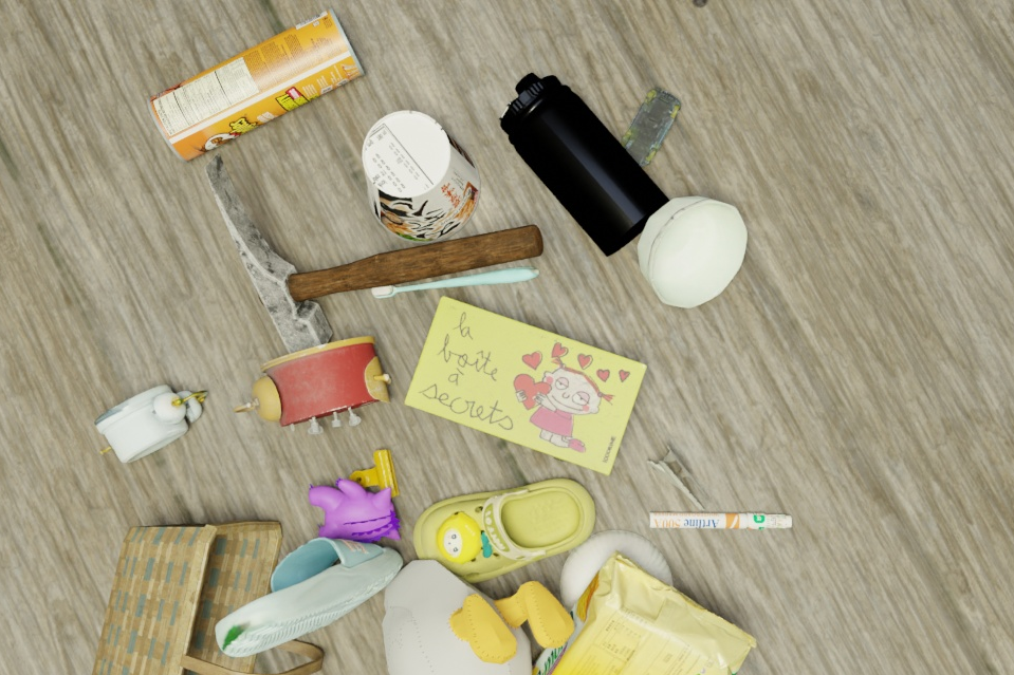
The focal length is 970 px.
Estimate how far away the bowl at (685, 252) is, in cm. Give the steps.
Opposite edges: (691, 196), (691, 308)
True size across the view: about 11.5 cm
Size in the image = 308 - 196 = 112 px
Depth = focal length * true size / size in the image = 970 * 11.5 / 112 = 99.6 cm
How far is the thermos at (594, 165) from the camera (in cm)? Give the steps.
Opposite edges: (516, 86), (641, 232)
True size across the view: about 19.9 cm
Size in the image = sqrt((641 - 516)^2 + (232 - 86)^2) = 192 px
Depth = focal length * true size / size in the image = 970 * 19.9 / 192 = 100.5 cm
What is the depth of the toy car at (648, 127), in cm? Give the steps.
Opposite edges: (670, 92), (633, 158)
True size across the view: about 8.0 cm
Size in the image = sqrt((670 - 633)^2 + (158 - 92)^2) = 76 px
Depth = focal length * true size / size in the image = 970 * 8.0 / 76 = 102.1 cm
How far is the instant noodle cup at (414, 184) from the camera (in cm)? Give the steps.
Opposite edges: (420, 112), (420, 242)
True size across the view: about 13.3 cm
Size in the image = 242 - 112 = 130 px
Depth = focal length * true size / size in the image = 970 * 13.3 / 130 = 99.2 cm
